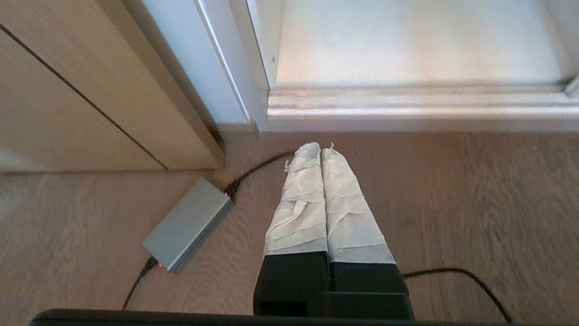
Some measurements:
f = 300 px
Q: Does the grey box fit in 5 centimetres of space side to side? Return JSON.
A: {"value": false}
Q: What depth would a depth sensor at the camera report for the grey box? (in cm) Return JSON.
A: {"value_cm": 66.7}
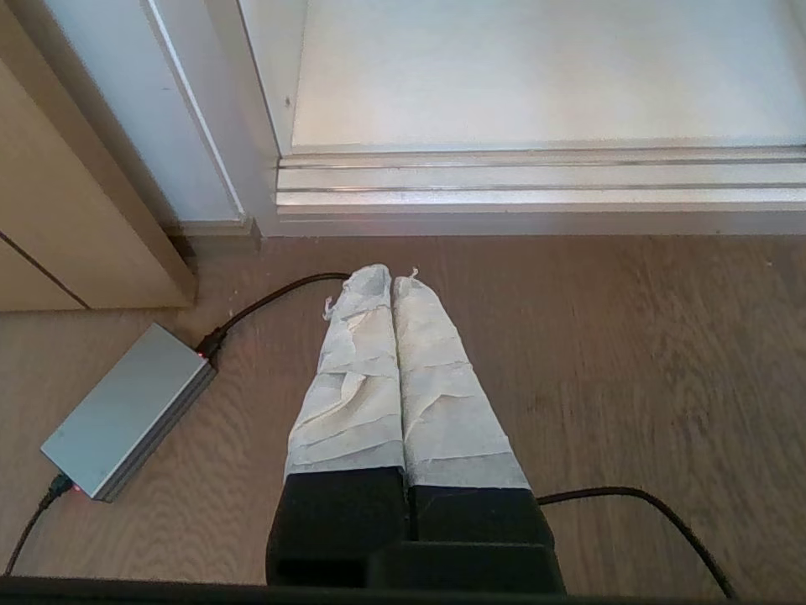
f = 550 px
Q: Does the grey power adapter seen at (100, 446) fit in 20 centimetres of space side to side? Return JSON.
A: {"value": true}
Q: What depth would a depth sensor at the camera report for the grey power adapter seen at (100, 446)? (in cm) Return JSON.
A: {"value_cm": 65.9}
